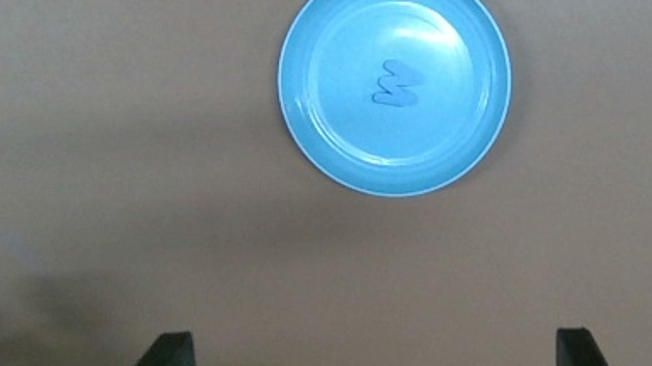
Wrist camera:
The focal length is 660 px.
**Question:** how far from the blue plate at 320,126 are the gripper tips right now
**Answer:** ~0.42 meters

